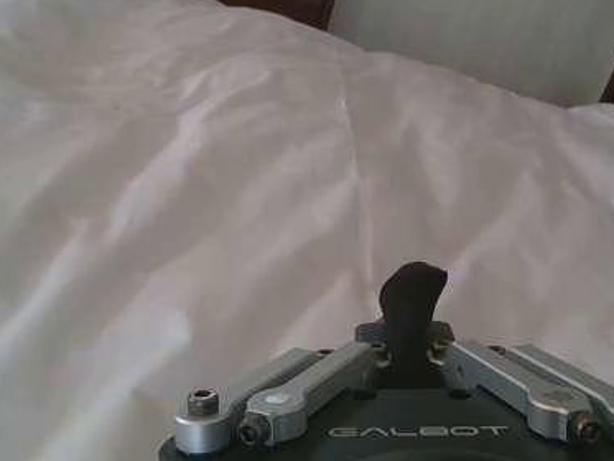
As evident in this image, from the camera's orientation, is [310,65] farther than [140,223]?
Yes

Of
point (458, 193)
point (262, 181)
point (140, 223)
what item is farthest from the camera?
point (458, 193)

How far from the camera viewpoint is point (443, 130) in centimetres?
86.3

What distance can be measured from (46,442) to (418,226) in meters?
0.37

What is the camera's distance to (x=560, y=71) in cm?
329.1

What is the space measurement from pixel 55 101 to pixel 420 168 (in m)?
0.38

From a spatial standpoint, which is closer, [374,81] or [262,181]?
[262,181]

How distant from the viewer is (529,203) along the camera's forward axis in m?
0.72

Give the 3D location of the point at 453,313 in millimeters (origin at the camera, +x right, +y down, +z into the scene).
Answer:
(107, 60, 469)

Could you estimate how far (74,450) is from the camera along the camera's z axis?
292 mm

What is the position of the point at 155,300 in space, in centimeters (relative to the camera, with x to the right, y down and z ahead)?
(-8.8, 4.0, 39.5)

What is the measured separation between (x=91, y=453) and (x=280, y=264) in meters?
0.20

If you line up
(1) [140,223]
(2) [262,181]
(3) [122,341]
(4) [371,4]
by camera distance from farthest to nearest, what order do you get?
(4) [371,4] > (2) [262,181] > (1) [140,223] > (3) [122,341]

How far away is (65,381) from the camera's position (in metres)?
0.33

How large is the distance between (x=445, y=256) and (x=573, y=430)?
1.414 ft

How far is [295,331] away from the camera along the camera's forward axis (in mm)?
399

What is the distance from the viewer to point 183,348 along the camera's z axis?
36.0cm

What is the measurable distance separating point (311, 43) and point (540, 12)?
98.35 inches

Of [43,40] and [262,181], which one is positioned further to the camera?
[43,40]

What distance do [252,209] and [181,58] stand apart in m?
0.41

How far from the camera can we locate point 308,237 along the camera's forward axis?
504 millimetres

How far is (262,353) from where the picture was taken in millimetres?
376

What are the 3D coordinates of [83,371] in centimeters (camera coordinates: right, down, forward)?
(-11.1, 7.0, 34.0)
